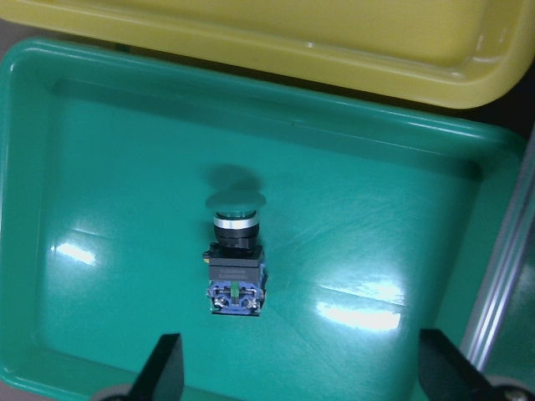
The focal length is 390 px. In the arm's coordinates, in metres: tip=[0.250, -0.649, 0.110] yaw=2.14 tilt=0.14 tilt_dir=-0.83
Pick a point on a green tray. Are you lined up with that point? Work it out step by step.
Green tray: at (387, 198)
Spot straight below the gripper: (309, 262)
Error right in the image: about 0.052 m
Error up in the image: about 0.044 m
Image right, in the arm's axes = (cos(yaw), sin(yaw)) = (cos(2.14), sin(2.14)) = (-0.539, 0.842)
Image up, in the arm's axes = (-sin(yaw), cos(yaw)) = (-0.842, -0.539)
Move = error right * image right + error up * image up = 0.052 * (-0.539, 0.842) + 0.044 * (-0.842, -0.539) = (-0.065, 0.020) m
Goal = tip + move = (0.250, -0.649) + (-0.065, 0.020) = (0.185, -0.629) m
Distance to move = sqrt((-0.065)^2 + 0.020^2) = 0.068 m
Lined up (within 0.02 m)? 0.068 >= 0.02, so no
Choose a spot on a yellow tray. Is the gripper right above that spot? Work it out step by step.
Yellow tray: at (456, 54)
Spot straight below the gripper: (309, 262)
Error right in the image: about 0.090 m
Error up in the image: about 0.132 m
Image right, in the arm's axes = (cos(yaw), sin(yaw)) = (cos(2.14), sin(2.14)) = (-0.539, 0.842)
Image up, in the arm's axes = (-sin(yaw), cos(yaw)) = (-0.842, -0.539)
Move = error right * image right + error up * image up = 0.090 * (-0.539, 0.842) + 0.132 * (-0.842, -0.539) = (-0.160, 0.005) m
Goal = tip + move = (0.250, -0.649) + (-0.160, 0.005) = (0.090, -0.644) m
Distance to move = sqrt((-0.160)^2 + 0.005^2) = 0.160 m
Lined up (within 0.02 m)? 0.160 >= 0.02, so no
